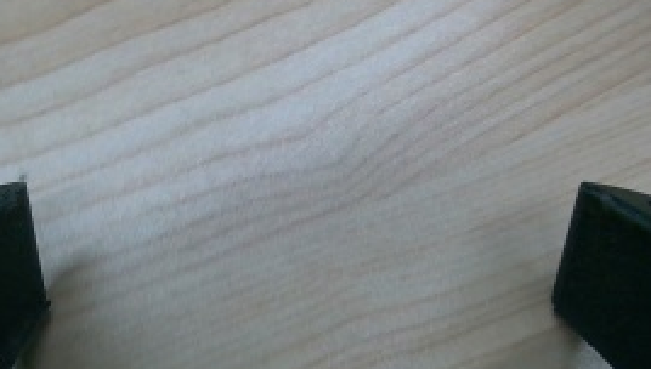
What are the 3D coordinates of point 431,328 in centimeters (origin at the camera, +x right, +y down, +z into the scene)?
(1.8, 2.5, 9.3)

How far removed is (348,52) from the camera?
0.385 ft

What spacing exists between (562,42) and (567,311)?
0.063 m

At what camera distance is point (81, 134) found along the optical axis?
99mm

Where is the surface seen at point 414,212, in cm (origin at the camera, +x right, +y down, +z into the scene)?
(1.6, 0.5, 10.3)

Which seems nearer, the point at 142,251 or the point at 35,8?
the point at 142,251

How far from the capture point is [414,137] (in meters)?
0.110

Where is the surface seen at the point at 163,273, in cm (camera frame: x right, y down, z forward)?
(-2.9, 1.6, 9.0)

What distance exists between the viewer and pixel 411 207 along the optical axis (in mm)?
103

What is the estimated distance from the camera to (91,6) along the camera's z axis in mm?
114

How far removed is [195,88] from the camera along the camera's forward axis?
4.26 inches

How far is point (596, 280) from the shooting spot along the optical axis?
0.080m

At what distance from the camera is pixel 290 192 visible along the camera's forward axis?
0.330ft

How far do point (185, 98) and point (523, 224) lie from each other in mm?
70

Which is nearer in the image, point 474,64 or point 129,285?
point 129,285

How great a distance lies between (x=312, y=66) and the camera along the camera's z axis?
115 millimetres

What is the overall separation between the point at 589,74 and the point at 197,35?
8.5cm

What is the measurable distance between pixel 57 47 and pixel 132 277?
0.055 meters

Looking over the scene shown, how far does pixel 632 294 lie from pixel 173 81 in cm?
8.8

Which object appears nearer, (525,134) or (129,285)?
(129,285)
